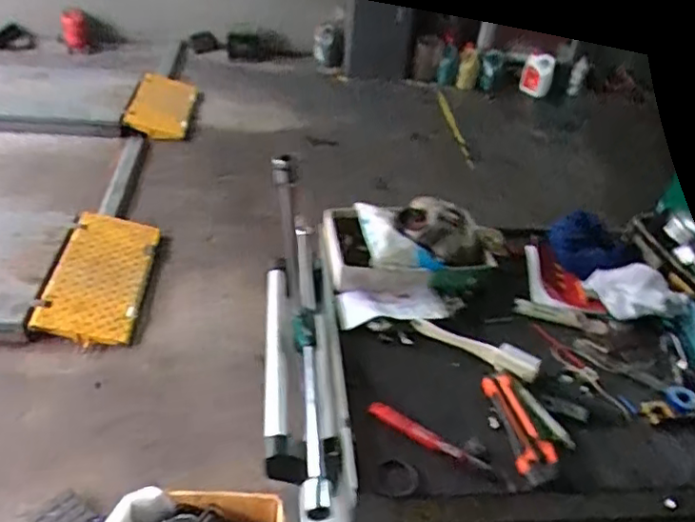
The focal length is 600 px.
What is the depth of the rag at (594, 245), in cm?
90.0
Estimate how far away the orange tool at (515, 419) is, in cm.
67.3
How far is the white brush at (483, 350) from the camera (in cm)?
76.2
